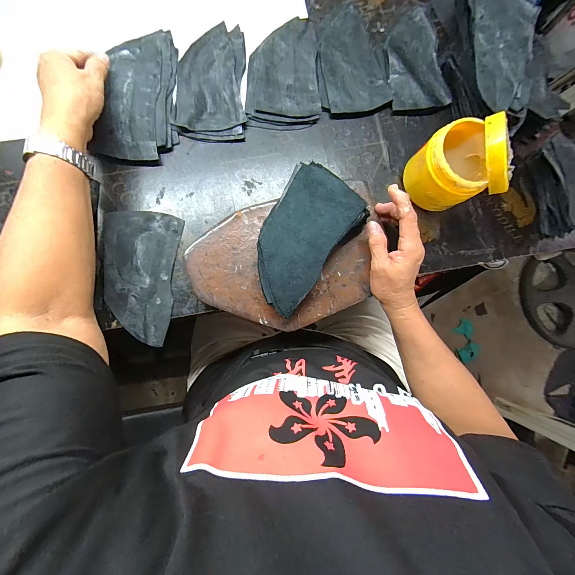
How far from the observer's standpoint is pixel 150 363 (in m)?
1.043

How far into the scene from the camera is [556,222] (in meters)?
0.410

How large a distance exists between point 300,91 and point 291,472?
1.528ft

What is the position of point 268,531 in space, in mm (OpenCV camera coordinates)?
(-11, 143, 158)

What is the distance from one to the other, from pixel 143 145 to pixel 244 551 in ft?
1.415

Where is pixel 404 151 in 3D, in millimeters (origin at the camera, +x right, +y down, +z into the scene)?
(180, -211, 418)

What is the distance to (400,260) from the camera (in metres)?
0.333

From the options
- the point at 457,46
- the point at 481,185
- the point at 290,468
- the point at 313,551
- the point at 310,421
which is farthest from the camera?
the point at 457,46

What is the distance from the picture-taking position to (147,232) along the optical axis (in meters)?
0.364

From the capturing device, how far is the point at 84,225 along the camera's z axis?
0.956 ft

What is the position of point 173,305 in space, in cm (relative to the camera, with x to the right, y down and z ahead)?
(-15.3, 2.5, 36.4)

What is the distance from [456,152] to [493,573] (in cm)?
42.2

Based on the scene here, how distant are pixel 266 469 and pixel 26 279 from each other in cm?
25.8

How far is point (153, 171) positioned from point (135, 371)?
892 mm

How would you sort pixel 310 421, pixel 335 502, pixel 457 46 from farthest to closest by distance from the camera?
pixel 457 46 > pixel 310 421 > pixel 335 502

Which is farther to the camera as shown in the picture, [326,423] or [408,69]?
[408,69]

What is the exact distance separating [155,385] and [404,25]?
1.217 meters

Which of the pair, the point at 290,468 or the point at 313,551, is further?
the point at 290,468

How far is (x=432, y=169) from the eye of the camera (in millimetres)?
341

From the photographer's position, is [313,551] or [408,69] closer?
[313,551]

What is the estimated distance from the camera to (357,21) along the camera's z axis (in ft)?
1.379

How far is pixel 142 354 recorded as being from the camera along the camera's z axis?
103.3 cm

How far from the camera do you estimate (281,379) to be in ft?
0.942
